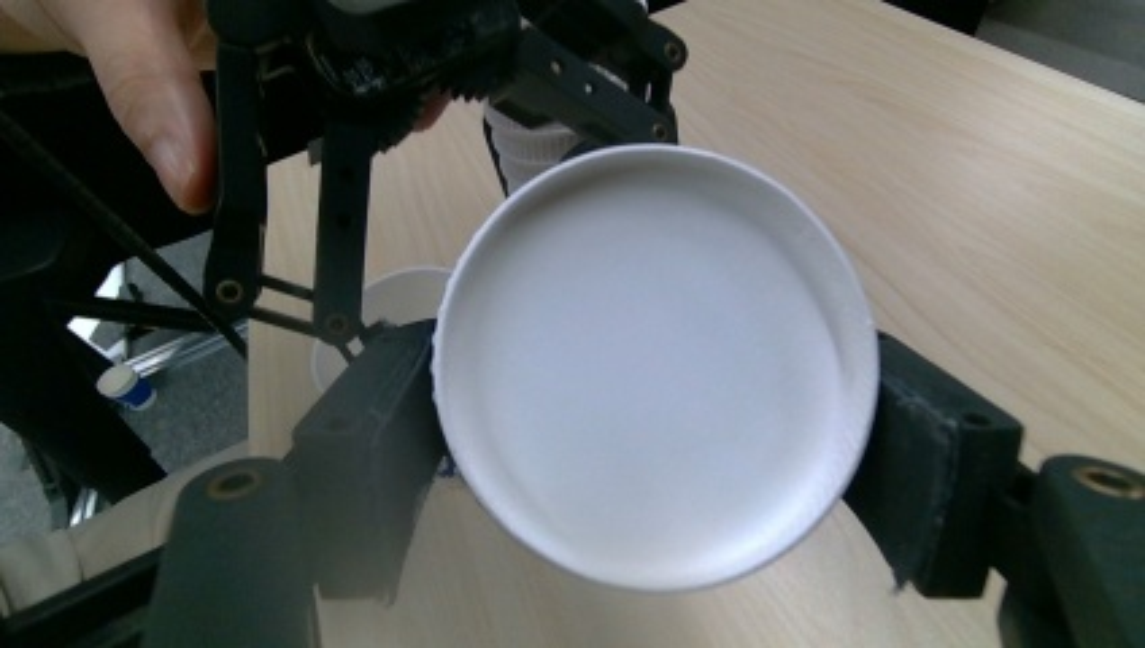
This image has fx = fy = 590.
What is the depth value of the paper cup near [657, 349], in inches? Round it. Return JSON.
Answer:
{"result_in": 3}
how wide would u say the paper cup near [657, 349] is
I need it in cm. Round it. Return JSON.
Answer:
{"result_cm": 6}
